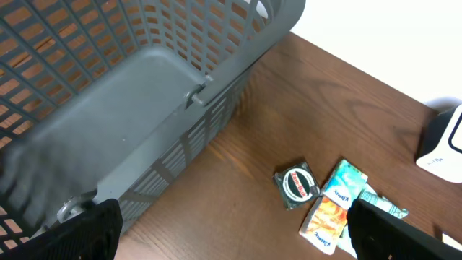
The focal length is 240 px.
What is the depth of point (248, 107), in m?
0.47
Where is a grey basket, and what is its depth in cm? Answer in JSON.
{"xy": [153, 58], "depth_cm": 46.7}
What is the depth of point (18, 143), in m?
0.37
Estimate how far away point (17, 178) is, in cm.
36.4
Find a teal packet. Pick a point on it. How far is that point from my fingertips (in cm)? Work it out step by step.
Where the fingertips would meet: pixel (230, 213), depth ≈ 9.5 cm
Teal packet: pixel (342, 188), depth ≈ 39.7 cm
Ahead = object depth − fingertip depth = 39.7 − 9.5 = 30.2 cm
Right of the fingertips ≈ 18.7 cm
Down from the fingertips ≈ 6.6 cm
Total distance = √(ahead² + right² + down²) = √(30.2² + 18.7² + 6.6²) = 36.1 cm
